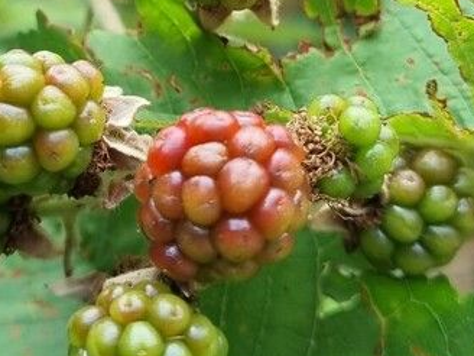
(1) Which of the red ripening blackberry near (221, 196) or the surface at (399, 348) is the shorter distance from the camera?
Solution: The red ripening blackberry near (221, 196) sits closer.
(2) Measure the straight-line distance from the surface at (416, 141) to the red ripening blackberry near (221, 196). A rough figure will do.
Solution: About 3 cm.
(3) Range to the surface at (416, 141)? A rough figure will do.
Solution: Approximately 19 cm.
(4) Estimate the camera's range to the surface at (377, 212). A rough figure will do.
Solution: Roughly 19 cm.
(5) From the camera's point of view, is the surface at (402, 18) more than 10 cm away?
Solution: yes
